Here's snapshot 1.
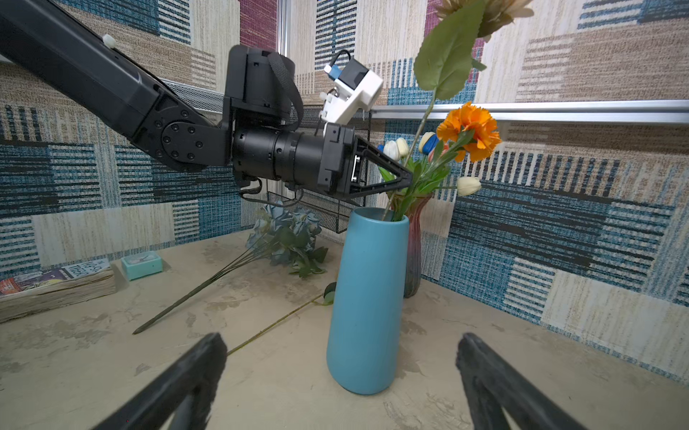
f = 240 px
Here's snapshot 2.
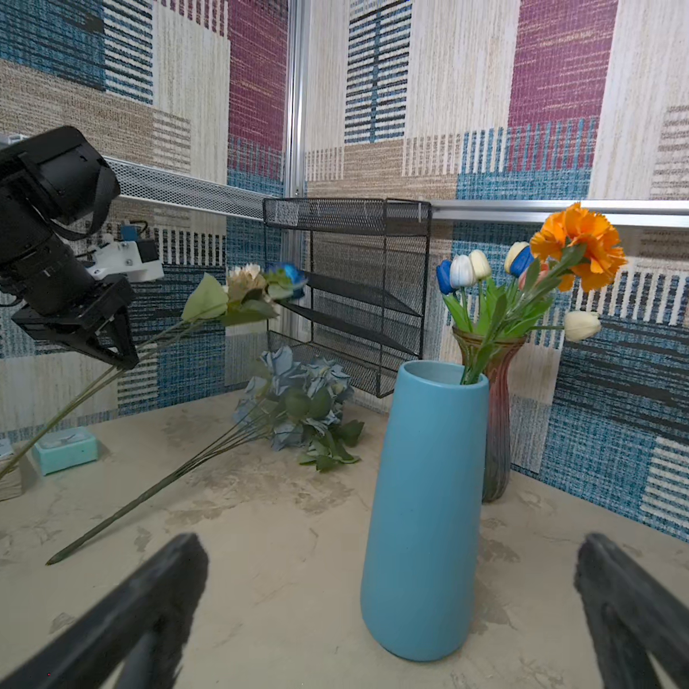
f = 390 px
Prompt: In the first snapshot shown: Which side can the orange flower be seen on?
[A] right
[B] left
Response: [A] right

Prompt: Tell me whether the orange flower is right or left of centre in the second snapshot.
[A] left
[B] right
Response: [B] right

